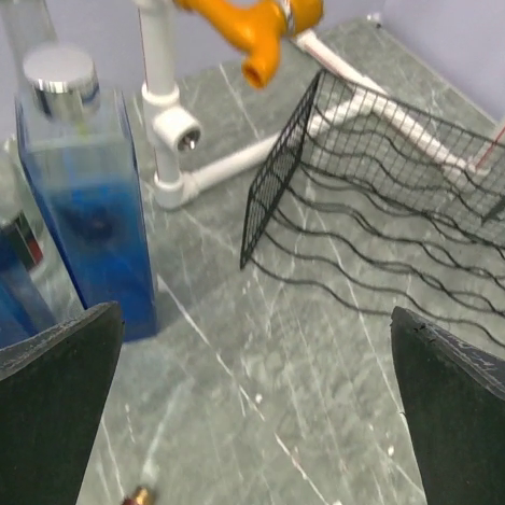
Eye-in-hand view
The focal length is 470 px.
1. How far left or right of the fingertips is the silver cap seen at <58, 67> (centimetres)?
left by 10.3 cm
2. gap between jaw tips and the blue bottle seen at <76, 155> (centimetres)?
16.2 cm
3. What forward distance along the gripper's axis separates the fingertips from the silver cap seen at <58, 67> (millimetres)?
139 mm
